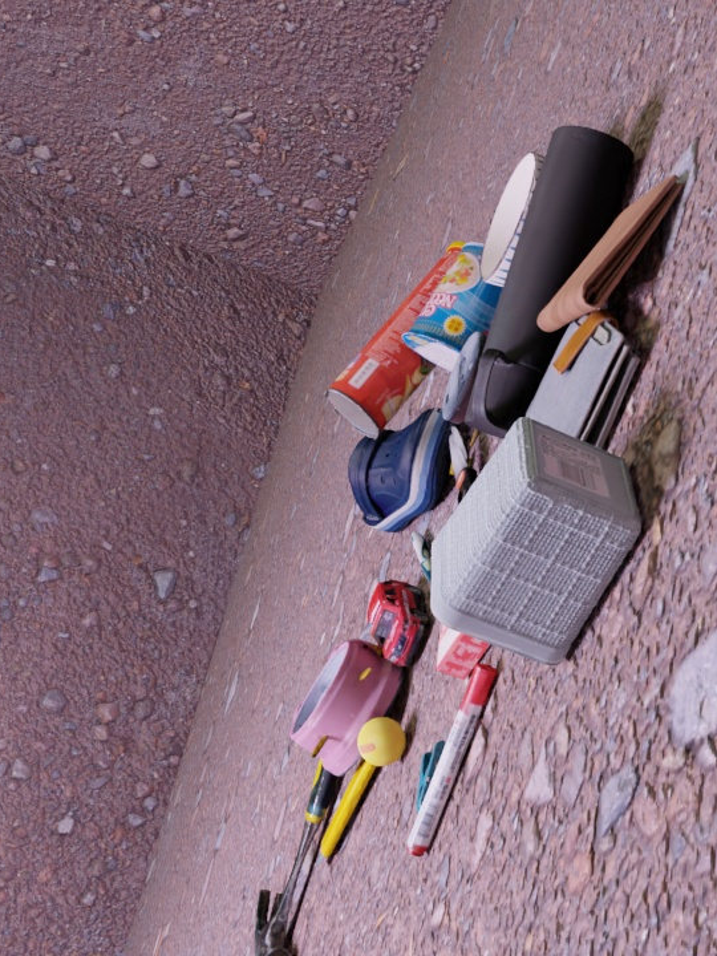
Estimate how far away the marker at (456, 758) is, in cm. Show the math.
Edge pixels: (488, 664), (413, 856)
Physical size parallel to the image plane ≈ 14.5 cm
Size in pixels = √((488 - 413)² + (856 - 664)²) = 206 px
Focal length ≈ 1220 px
Depth = focal length × physical size / size in pixels = 1220 × 14.5 / 206 = 85.9 cm
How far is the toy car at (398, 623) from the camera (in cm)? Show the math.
Edge pixels: (398, 581), (398, 666)
Physical size parallel to the image plane ≈ 7.9 cm
Size in pixels = 666 - 581 = 85 px
Depth = focal length × physical size / size in pixels = 1220 × 7.9 / 85 = 113.4 cm
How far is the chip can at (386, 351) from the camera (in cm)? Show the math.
Edge pixels: (464, 243), (330, 403)
Physical size parallel to the image plane ≈ 21.1 cm
Size in pixels = √((464 - 330)² + (403 - 243)²) = 209 px
Depth = focal length × physical size / size in pixels = 1220 × 21.1 / 209 = 123.2 cm
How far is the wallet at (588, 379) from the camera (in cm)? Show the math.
Edge pixels: (609, 315), (556, 430)
Physical size parallel to the image plane ≈ 8.8 cm
Size in pixels = √((609 - 556)² + (430 - 315)²) = 127 px
Depth = focal length × physical size / size in pixels = 1220 × 8.8 / 127 = 84.5 cm
